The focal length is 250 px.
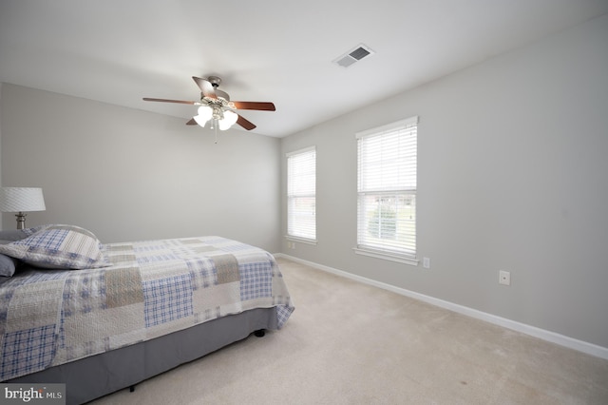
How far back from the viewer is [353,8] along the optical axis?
1.78 metres

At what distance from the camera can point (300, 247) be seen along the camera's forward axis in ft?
15.6

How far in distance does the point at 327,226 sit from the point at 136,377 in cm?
309

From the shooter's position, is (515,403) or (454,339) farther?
(454,339)

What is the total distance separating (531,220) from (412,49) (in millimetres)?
1845

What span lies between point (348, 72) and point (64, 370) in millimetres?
3175

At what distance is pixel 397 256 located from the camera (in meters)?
3.17

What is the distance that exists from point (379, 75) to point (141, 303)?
2962 mm

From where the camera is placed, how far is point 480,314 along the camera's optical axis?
247 centimetres

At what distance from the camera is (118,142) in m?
3.47

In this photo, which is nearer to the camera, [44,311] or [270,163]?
[44,311]

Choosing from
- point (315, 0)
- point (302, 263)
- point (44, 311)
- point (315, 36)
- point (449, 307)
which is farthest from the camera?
point (302, 263)

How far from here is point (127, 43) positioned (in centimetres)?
215

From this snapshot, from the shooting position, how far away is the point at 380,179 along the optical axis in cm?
338

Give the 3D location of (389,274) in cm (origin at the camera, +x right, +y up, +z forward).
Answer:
(112, -95, 328)

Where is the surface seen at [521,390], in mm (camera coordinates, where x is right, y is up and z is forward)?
(1343, -1161, 1535)

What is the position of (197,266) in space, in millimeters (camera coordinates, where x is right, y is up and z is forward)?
(-803, -482, 1863)

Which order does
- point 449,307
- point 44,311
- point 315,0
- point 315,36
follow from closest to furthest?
point 44,311 < point 315,0 < point 315,36 < point 449,307

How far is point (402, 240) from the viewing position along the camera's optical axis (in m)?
3.14

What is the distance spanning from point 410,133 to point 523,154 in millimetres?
1134

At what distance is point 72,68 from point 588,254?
4.95 meters

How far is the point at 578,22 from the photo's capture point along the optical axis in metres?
1.93
